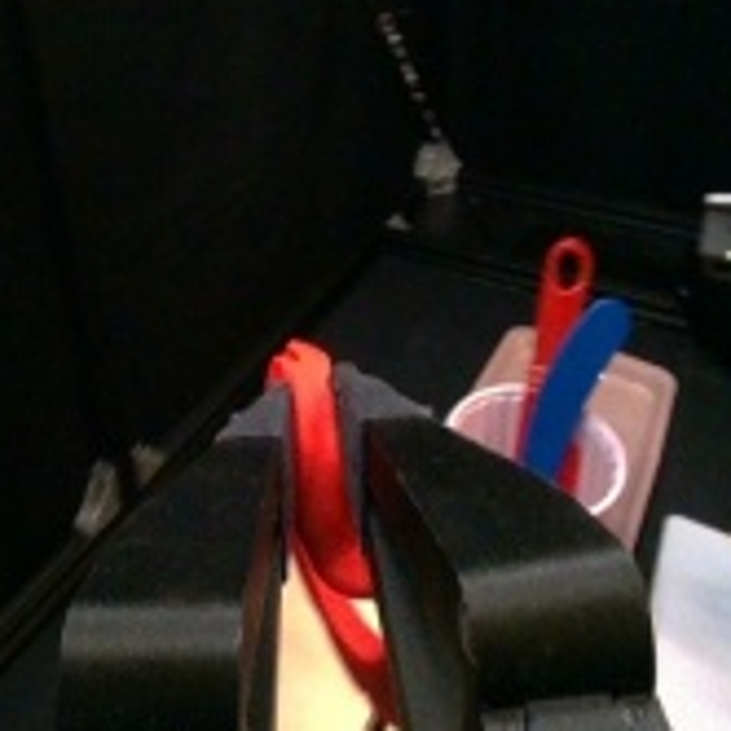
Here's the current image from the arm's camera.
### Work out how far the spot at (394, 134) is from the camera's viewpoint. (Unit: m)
0.838 meters

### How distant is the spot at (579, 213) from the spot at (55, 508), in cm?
65.4 centimeters

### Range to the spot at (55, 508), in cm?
53.3 centimeters

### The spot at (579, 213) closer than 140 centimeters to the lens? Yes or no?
yes

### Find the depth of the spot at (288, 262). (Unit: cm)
71.4 centimeters

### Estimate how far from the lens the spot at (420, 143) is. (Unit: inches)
35.4 inches

